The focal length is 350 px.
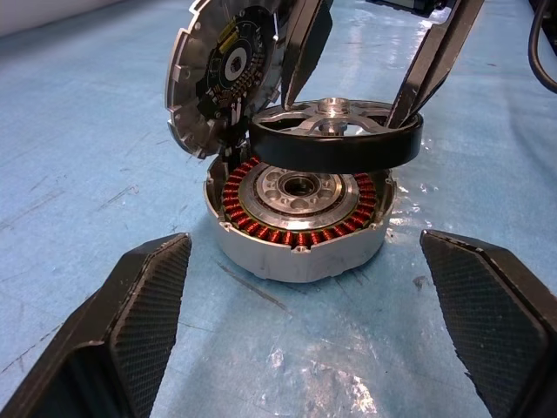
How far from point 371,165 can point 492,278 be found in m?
0.059

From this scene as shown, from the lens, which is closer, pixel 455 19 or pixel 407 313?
pixel 455 19

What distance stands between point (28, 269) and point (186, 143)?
0.349 feet

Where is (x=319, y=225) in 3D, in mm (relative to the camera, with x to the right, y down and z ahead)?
(17, 5, 144)

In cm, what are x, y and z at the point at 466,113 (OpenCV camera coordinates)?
(15.0, -8.0, 27.0)

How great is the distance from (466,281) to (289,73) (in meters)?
0.115

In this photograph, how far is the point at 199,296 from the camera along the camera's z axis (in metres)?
0.156

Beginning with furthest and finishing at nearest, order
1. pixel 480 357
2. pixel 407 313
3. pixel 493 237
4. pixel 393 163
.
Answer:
1. pixel 493 237
2. pixel 407 313
3. pixel 393 163
4. pixel 480 357

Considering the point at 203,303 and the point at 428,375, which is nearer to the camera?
the point at 428,375

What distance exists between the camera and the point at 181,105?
132 millimetres

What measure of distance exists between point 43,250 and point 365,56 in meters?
0.348

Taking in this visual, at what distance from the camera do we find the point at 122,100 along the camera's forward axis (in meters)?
0.307

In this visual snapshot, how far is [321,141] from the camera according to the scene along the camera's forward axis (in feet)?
0.375

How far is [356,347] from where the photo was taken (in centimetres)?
13.6

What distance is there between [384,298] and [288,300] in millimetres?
42

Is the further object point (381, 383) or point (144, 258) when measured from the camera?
point (381, 383)

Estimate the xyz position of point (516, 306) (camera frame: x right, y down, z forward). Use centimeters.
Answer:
(4.4, 1.7, 6.3)

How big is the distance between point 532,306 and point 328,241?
0.078m

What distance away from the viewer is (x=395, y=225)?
18.4 cm

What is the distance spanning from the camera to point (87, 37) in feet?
1.453

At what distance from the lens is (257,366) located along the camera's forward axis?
0.434 feet

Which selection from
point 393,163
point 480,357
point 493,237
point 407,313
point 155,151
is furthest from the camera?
point 155,151

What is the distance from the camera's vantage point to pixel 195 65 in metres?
0.128
